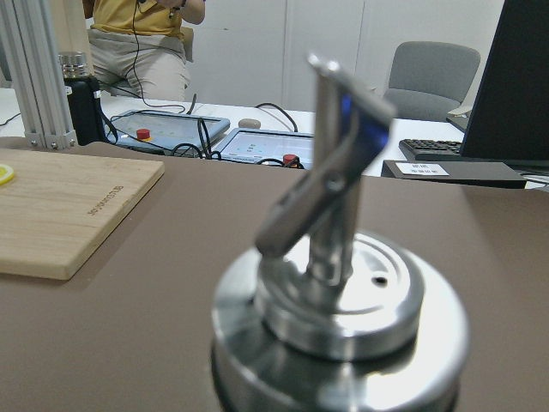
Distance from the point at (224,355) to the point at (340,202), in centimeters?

roughly 9.5cm

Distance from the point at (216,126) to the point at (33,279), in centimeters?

roughly 66.1cm

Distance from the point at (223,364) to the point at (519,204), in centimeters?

roughly 46.9cm

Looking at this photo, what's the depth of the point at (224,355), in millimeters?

Looks like 195mm.

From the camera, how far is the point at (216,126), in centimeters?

Close to 95.5cm.

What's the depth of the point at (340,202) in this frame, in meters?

The camera is 0.174m from the point at (340,202).

